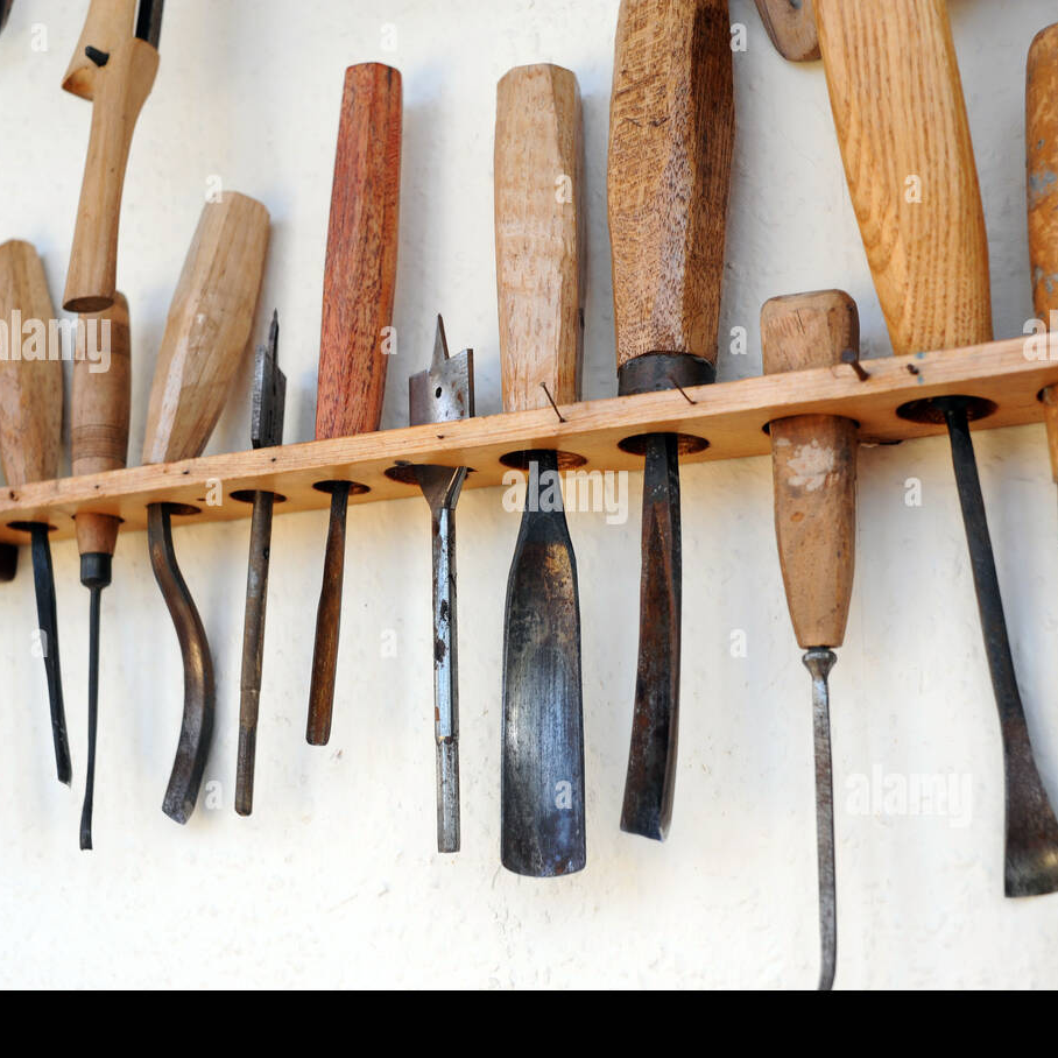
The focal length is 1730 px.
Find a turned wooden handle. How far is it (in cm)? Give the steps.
Position in the image: (359, 255)
Endpoints: (347, 434), (374, 64)
Apparent size = sqrt((374 - 347)^2 + (434 - 64)^2) = 371 px
Actual size: about 12.8 cm
Depth = focal length * actual size / apparent size = 1730 * 12.8 / 371 = 59.7 cm
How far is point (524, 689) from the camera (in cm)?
52.7
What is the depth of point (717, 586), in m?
0.548
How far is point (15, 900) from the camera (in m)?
0.651
